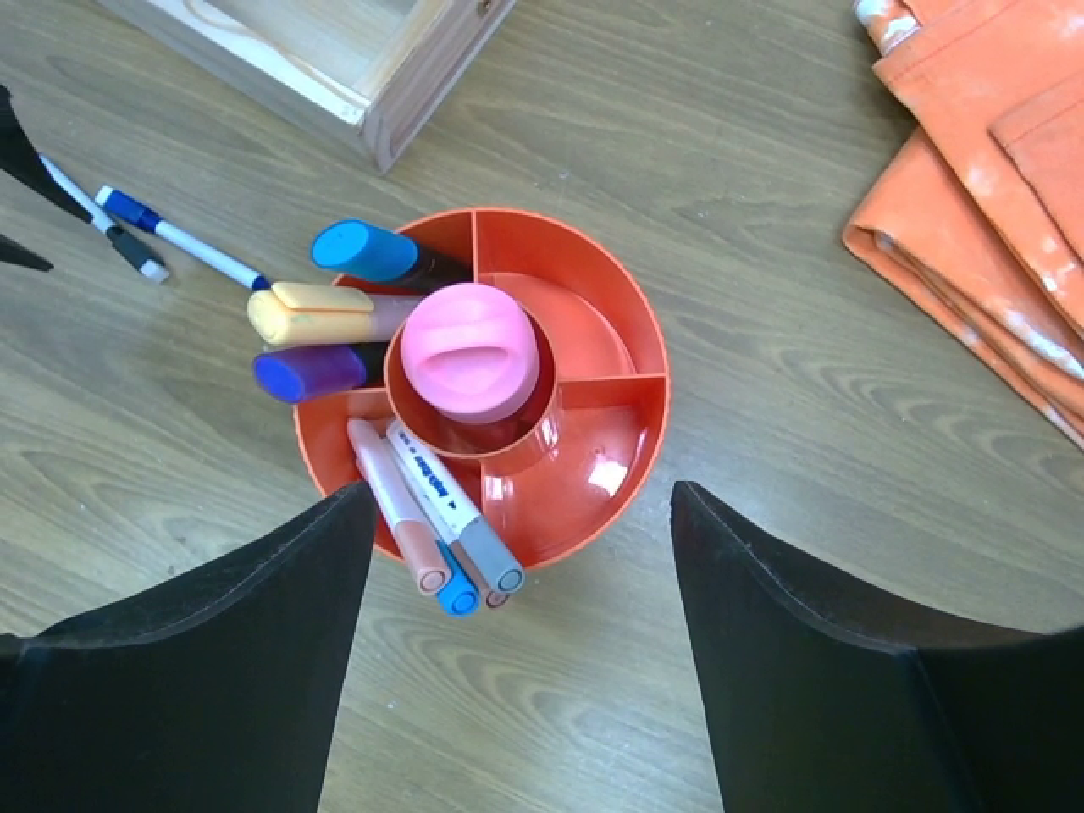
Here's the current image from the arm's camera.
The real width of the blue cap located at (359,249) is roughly 2 cm.
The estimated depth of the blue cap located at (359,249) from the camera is 23 cm.
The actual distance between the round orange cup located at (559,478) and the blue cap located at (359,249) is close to 16 cm.
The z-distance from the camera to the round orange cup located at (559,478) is 34 cm.
